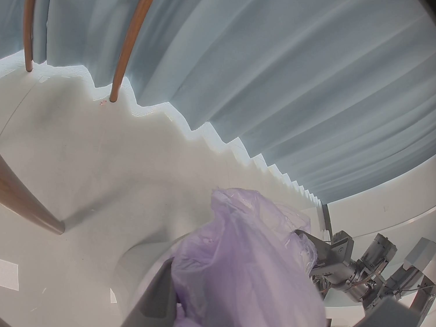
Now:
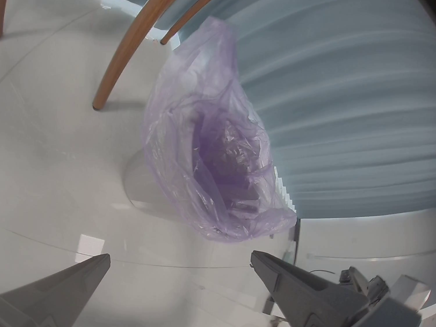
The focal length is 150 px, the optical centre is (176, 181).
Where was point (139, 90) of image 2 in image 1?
[100, 182]
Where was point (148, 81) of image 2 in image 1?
[109, 163]
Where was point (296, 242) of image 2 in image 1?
[329, 230]
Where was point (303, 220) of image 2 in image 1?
[330, 204]
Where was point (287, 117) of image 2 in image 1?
[285, 127]
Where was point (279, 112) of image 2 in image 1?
[274, 123]
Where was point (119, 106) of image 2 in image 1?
[84, 216]
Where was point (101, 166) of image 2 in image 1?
[90, 287]
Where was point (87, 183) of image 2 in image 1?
[84, 306]
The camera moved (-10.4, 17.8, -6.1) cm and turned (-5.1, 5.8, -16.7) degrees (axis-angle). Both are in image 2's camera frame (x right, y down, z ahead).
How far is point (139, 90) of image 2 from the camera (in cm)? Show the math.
Match in image 1: (100, 182)
Lens distortion: too large to triangulate
Estimated depth ~ 38.9 cm
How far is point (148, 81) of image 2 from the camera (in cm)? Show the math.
Match in image 1: (109, 163)
Lens distortion: too large to triangulate
Estimated depth ~ 41.2 cm
